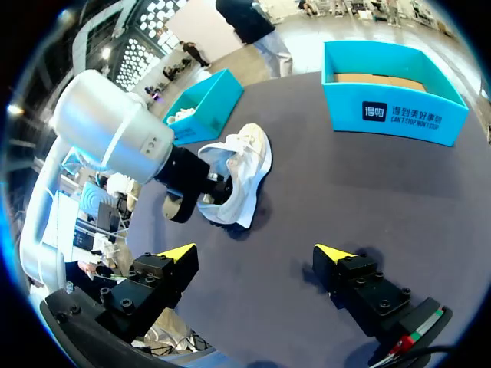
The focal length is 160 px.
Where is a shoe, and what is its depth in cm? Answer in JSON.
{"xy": [244, 172], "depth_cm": 34.2}
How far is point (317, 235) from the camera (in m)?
0.288
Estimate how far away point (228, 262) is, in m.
0.357
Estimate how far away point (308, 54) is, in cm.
212.9
